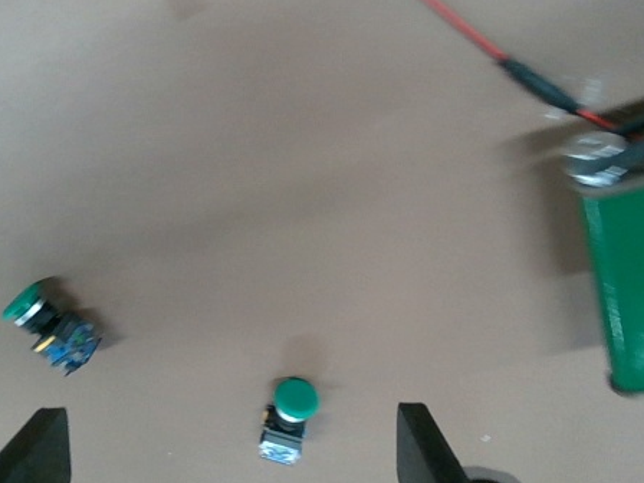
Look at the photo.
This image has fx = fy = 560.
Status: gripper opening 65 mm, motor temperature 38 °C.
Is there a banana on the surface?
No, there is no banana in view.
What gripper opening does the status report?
The reported gripper opening is 65 mm.
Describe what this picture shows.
Two push buttons with green caps lie on a plain beige surface, with a green object and a red and black cable at the right and two dark gripper fingers at the bottom edge.
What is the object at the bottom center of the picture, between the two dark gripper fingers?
A green push button
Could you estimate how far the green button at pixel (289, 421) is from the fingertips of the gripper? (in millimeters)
329 mm
